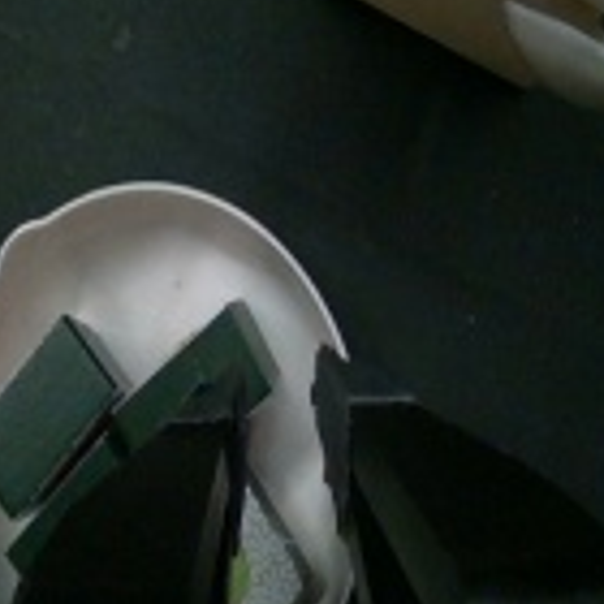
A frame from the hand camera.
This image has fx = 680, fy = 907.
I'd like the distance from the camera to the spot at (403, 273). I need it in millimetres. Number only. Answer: 234
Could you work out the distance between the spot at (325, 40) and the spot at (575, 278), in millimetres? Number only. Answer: 104
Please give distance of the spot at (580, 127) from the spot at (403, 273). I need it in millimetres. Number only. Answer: 71
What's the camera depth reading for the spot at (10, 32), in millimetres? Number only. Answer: 231
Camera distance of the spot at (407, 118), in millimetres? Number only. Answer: 235
